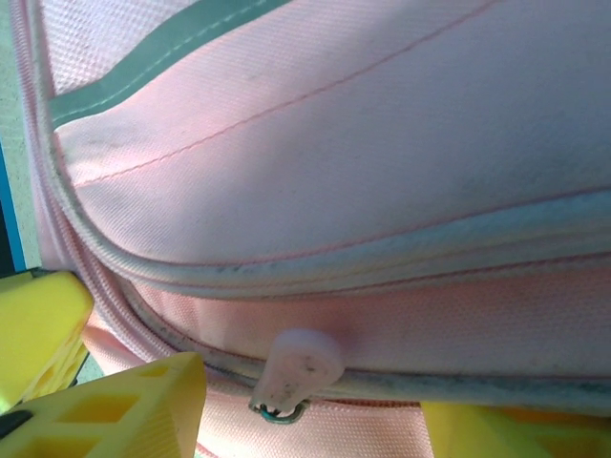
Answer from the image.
is the point at (74, 373) nearer to camera compared to the point at (92, 307)
Reply YES or NO.
NO.

How distant is the point at (435, 418) from the point at (92, 307)?
10.5 cm.

distance camera the point at (41, 391)
11.7 cm.

depth check: the point at (435, 418) beyond the point at (4, 192)? Reply YES or NO.
NO.

